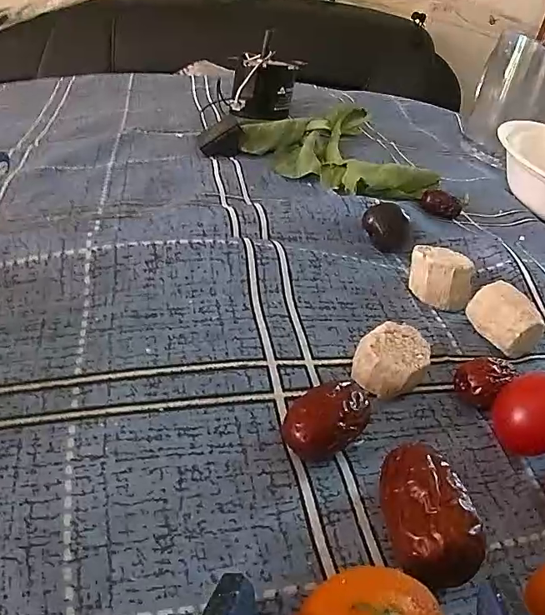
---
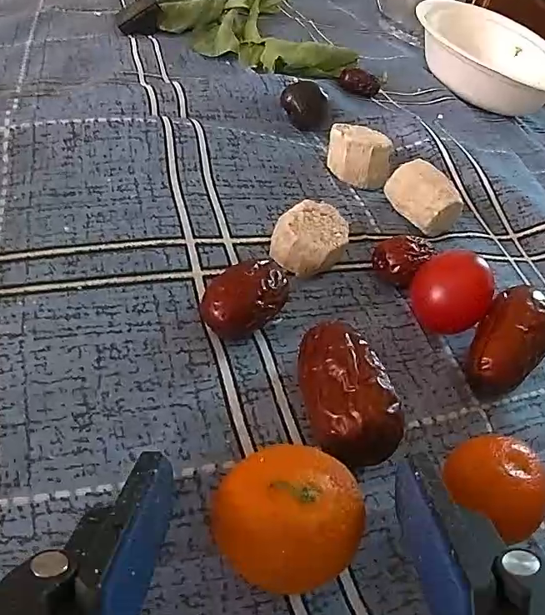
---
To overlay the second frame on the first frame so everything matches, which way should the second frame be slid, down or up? down
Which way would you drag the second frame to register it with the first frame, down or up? down
